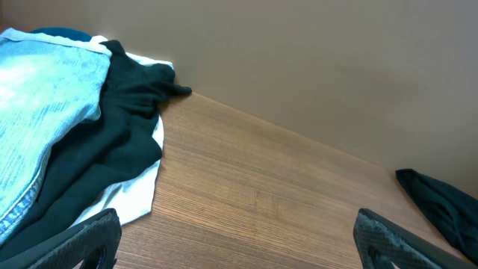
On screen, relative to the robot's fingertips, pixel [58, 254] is lower.
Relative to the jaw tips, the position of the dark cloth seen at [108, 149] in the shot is higher.
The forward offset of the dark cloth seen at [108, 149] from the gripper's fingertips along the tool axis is 174 millimeters.
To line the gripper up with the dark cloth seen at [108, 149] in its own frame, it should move 152 millimeters to the left and 66 millimeters down.
